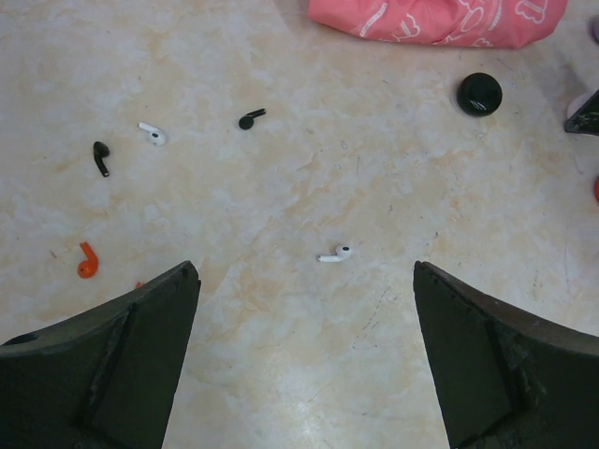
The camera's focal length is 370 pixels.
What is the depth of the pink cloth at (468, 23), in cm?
40.8
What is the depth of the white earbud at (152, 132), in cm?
35.8
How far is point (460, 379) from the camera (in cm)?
10.4
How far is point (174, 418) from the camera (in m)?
0.31
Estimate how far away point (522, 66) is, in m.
0.43
